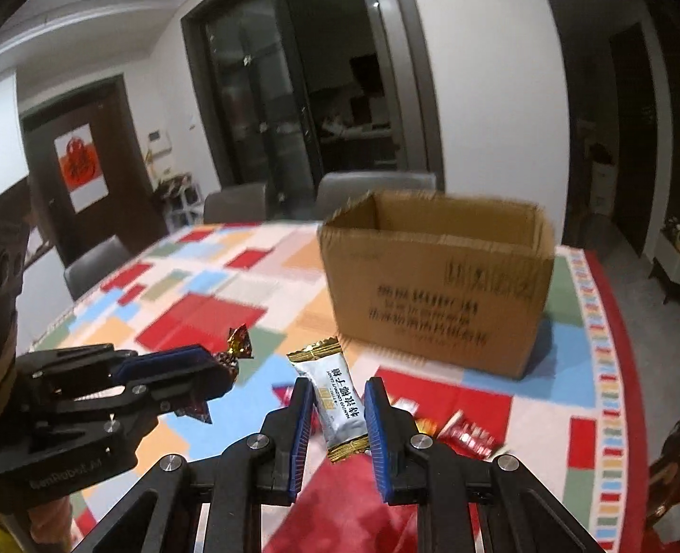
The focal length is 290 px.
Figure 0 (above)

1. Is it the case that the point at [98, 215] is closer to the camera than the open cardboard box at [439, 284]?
No
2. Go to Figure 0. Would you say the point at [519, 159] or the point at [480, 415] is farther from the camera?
The point at [519, 159], it's more distant.
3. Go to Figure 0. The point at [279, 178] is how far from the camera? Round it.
It's roughly 1.86 m from the lens.
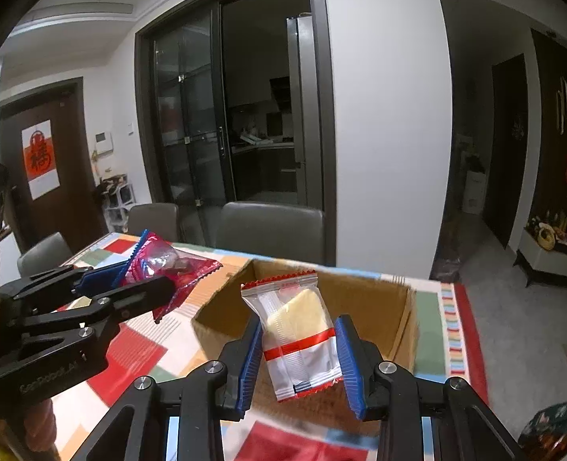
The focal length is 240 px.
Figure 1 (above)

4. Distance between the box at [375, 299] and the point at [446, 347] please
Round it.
About 0.19 m apart.
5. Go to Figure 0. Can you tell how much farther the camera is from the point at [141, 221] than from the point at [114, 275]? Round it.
By about 1.14 m.
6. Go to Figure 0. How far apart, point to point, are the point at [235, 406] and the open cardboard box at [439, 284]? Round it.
About 0.26 m apart.
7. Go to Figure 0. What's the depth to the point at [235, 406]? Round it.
The depth is 0.31 m.
